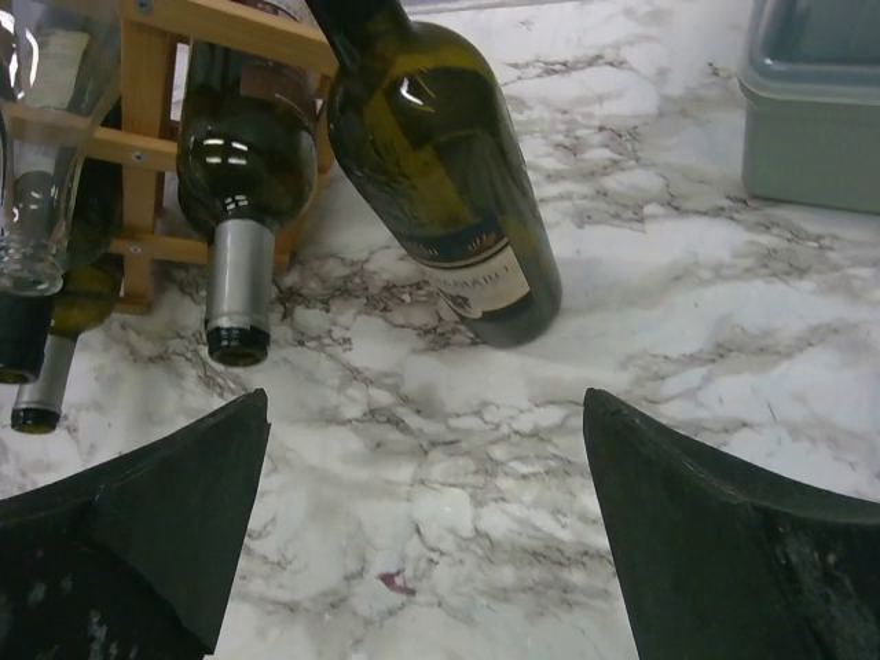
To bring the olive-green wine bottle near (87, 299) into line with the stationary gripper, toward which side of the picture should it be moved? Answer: right
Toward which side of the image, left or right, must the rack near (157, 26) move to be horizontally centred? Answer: right
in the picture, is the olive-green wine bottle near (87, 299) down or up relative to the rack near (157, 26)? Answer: down
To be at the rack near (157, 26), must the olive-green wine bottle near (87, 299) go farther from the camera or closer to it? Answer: closer
